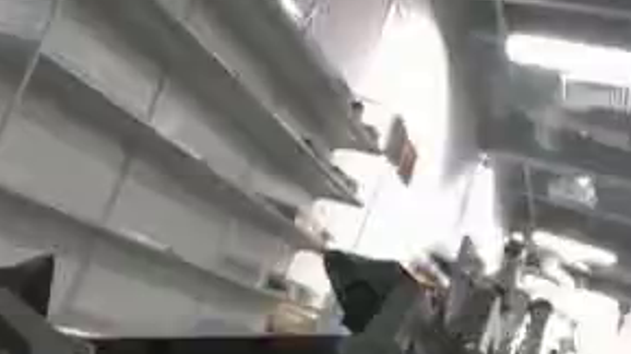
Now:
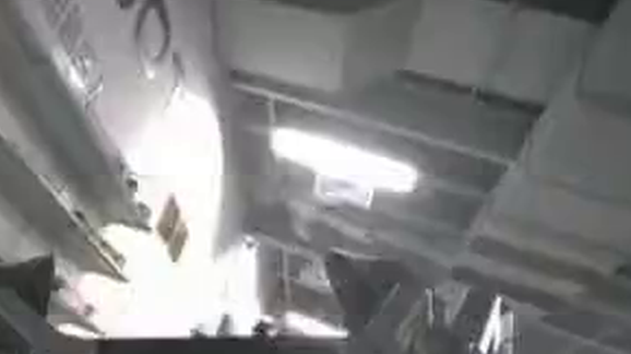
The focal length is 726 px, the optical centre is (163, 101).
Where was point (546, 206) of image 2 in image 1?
out of view
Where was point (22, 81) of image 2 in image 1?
[240, 14]
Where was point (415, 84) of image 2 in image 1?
out of view
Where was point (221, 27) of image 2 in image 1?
out of view
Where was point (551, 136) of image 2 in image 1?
out of view
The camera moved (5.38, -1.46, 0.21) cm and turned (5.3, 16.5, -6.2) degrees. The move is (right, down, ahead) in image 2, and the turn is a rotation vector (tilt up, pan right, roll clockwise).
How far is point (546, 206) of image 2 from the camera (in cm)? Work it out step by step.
Match in image 1: out of view, so can't triangulate
Depth by eye ≈ 602.2 cm
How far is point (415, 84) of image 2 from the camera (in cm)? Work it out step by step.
Match in image 1: out of view, so can't triangulate
Depth by eye ≈ 631.0 cm
